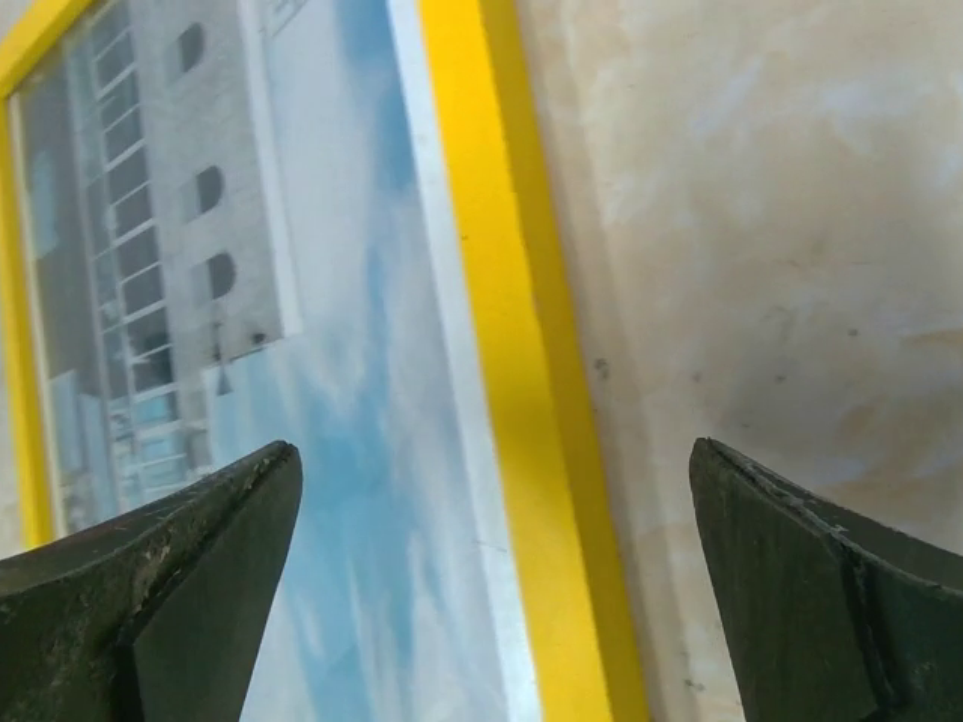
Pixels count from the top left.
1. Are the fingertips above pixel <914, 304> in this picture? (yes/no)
No
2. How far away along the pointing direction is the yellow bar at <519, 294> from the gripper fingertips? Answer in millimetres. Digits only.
40
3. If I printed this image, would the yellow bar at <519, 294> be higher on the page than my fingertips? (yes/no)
Yes
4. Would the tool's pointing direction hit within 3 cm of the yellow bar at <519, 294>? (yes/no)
Yes
